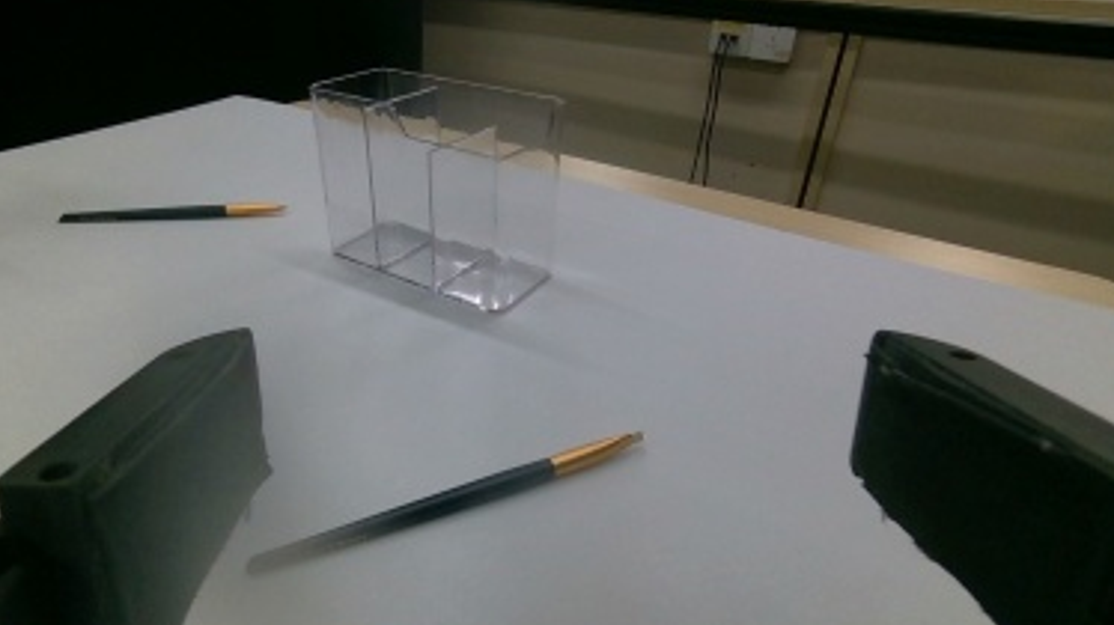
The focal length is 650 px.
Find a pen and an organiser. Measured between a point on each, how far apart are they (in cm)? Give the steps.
Pen: at (492, 486), depth ≈ 23.1 cm
Organiser: at (442, 153), depth ≈ 30.8 cm
Offset across the image ≈ 14.0 cm
Depth offset = 30.8 - 23.1 = 7.7 cm
Total distance = √(offset across the image² + depth offset²) = √(14.0² + 7.7²) = 16.0 cm
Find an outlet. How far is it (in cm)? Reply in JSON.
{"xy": [761, 43], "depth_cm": 134.2}
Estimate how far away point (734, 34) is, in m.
1.36
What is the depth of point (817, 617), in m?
0.19
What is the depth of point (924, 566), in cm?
20.8
